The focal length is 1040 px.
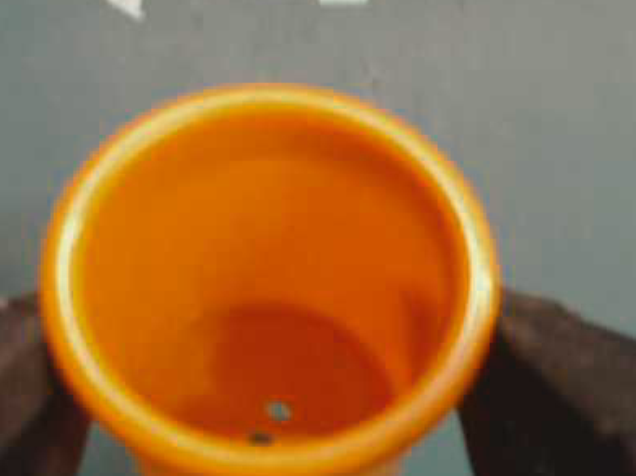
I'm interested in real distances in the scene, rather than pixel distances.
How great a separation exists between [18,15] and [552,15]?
127 mm

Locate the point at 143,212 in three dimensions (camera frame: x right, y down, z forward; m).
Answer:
(-0.024, -0.004, 0.144)

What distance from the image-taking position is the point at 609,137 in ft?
0.784

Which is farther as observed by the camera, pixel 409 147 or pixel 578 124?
pixel 578 124

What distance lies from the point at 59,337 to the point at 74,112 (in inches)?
4.92

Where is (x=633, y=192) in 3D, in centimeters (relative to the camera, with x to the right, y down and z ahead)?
(7.0, -1.0, 23.4)

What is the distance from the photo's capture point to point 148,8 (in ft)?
0.806

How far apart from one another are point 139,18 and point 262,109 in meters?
0.116

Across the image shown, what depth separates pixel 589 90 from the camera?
0.243 meters

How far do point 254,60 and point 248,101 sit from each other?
0.105 meters

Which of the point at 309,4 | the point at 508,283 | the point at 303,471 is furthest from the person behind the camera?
the point at 309,4

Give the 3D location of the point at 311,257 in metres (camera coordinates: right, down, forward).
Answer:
(-0.001, 0.003, 0.160)

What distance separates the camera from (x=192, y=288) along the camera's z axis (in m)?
0.160

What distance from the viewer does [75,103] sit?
23.5 centimetres

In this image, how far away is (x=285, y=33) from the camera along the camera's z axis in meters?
0.245

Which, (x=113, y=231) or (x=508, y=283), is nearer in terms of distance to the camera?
(x=113, y=231)

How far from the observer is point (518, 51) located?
24.7 centimetres

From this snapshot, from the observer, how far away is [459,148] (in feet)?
0.773

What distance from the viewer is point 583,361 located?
10.9 cm

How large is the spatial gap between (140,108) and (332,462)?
141mm

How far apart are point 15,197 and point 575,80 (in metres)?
0.131

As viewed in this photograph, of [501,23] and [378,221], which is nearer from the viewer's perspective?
[378,221]

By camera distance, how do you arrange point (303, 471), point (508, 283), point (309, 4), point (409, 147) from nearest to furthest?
1. point (303, 471)
2. point (409, 147)
3. point (508, 283)
4. point (309, 4)
